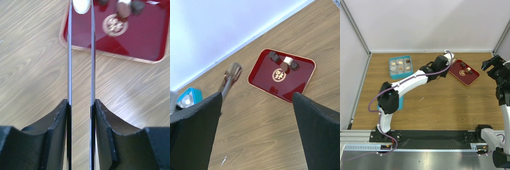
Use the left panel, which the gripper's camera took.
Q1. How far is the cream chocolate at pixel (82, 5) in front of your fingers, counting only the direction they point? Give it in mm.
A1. About 110 mm.

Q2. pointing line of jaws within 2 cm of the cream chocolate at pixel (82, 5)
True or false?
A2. False.

